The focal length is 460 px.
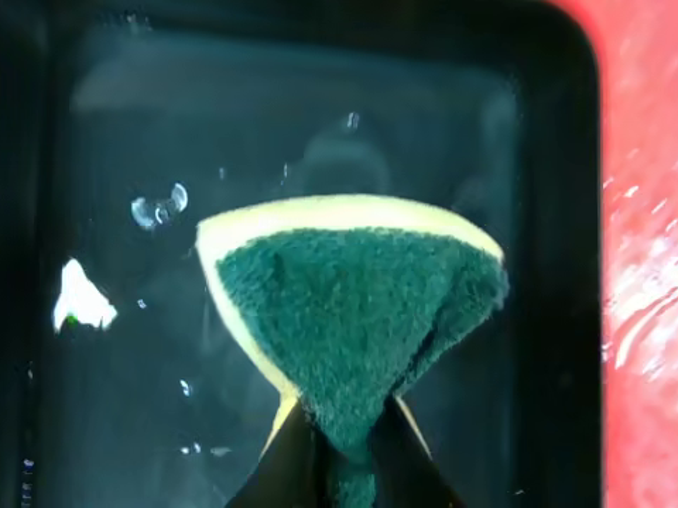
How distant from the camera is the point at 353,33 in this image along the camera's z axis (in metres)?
0.161

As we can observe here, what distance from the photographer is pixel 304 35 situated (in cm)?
16.3

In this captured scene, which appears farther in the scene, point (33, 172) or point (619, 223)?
point (619, 223)

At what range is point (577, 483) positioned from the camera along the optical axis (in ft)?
0.496

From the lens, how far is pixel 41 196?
149 mm

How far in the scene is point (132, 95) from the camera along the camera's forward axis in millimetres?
159

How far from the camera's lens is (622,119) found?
19.3 cm

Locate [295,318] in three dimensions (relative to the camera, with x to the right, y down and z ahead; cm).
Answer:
(-0.7, 1.1, 7.9)

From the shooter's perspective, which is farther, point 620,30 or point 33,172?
point 620,30

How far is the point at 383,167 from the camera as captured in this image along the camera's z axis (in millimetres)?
173

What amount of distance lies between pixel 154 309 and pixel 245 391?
4.2cm

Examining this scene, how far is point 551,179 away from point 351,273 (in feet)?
0.396

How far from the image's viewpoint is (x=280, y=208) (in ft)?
0.531

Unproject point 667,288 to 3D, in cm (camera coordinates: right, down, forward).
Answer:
(14.2, 1.5, 19.3)

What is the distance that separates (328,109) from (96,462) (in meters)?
0.145

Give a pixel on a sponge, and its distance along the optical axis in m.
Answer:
(356, 323), 0.078 m

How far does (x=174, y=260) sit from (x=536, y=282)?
13.2cm

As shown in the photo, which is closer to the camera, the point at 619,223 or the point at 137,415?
the point at 137,415
